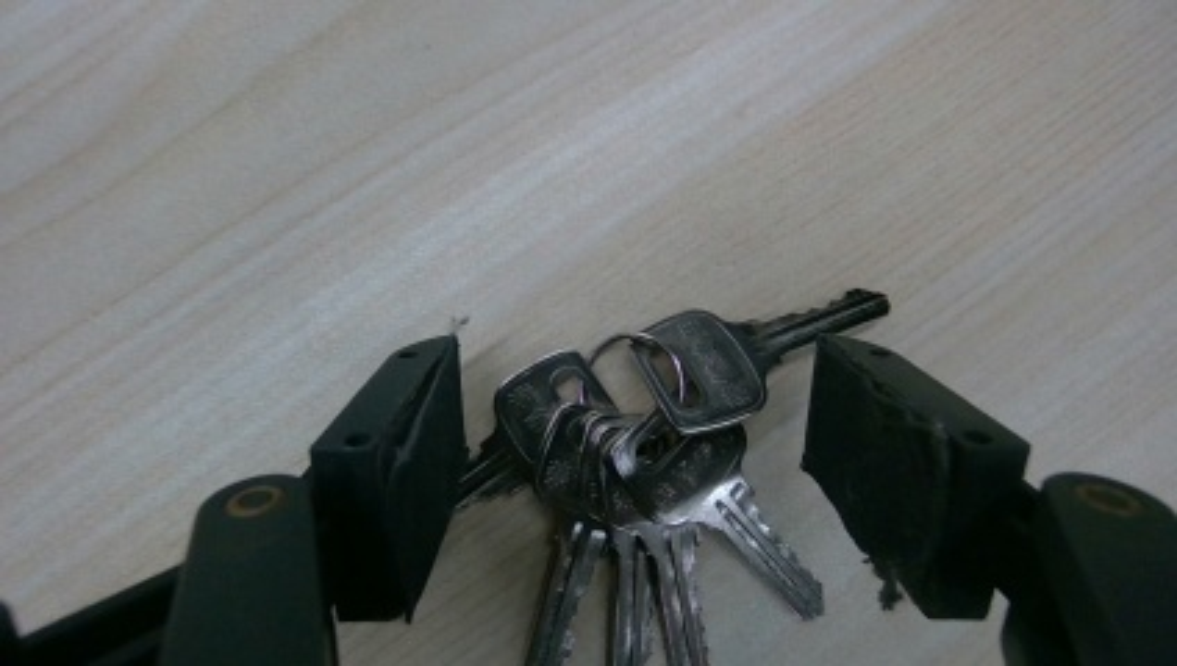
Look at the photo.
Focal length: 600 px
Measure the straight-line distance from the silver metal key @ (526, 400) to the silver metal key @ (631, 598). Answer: About 41 mm
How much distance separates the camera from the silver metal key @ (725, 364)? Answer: About 112 mm
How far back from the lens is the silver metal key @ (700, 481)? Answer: About 111 mm
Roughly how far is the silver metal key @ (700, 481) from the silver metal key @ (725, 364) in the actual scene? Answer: About 22 mm
